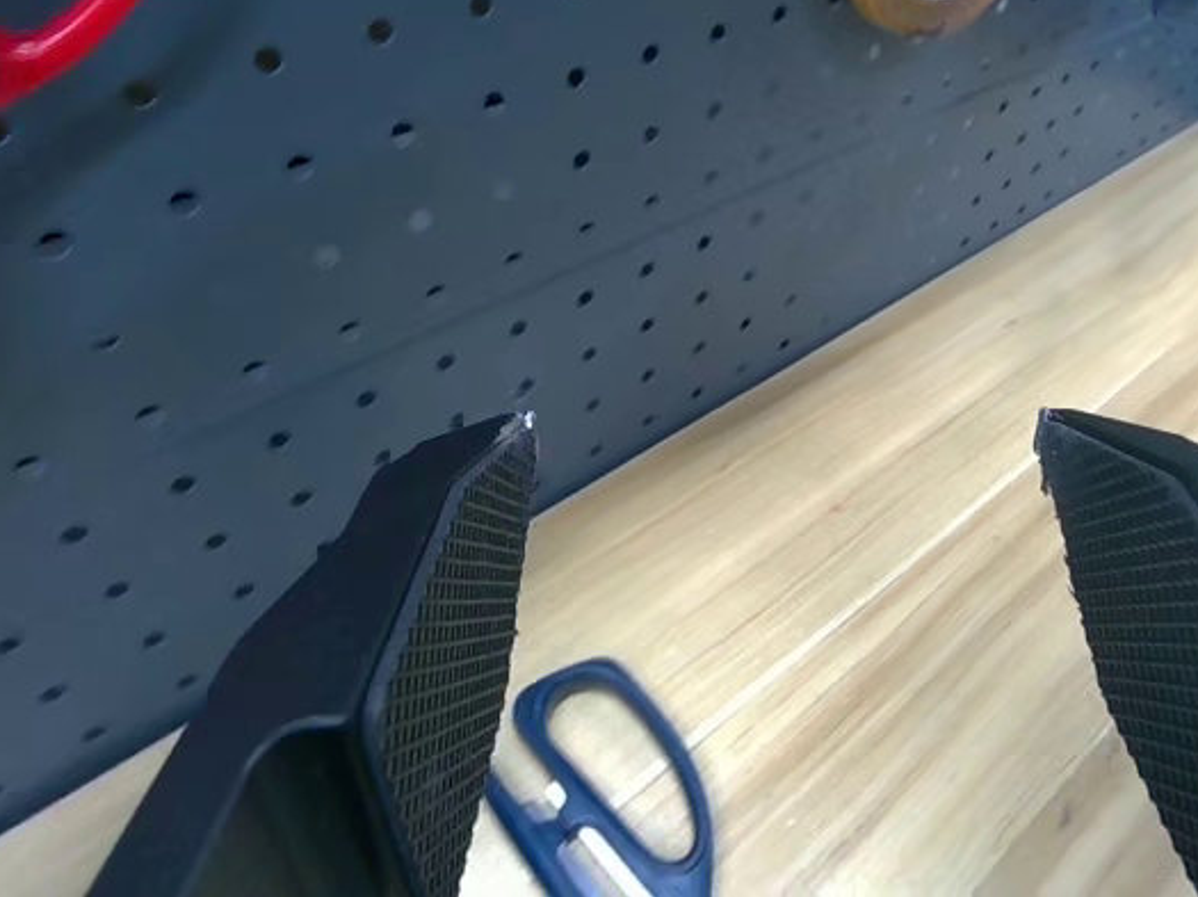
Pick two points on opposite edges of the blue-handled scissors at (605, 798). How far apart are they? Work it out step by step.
True size ≈ 5.2 cm
Edges: (522, 852), (686, 748)
Size in pixels = sqrt((686 - 522)^2 + (852 - 748)^2) = 194 px
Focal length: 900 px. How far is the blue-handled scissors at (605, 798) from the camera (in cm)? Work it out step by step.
Depth = focal length * true size / size in pixels = 900 * 5.2 / 194 = 24.1 cm
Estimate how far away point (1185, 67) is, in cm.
50.5
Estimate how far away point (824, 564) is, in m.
0.315
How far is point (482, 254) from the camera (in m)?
0.240
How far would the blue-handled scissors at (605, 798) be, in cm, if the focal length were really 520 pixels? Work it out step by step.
Depth = focal length * true size / size in pixels = 520 * 5.2 / 194 = 13.9 cm
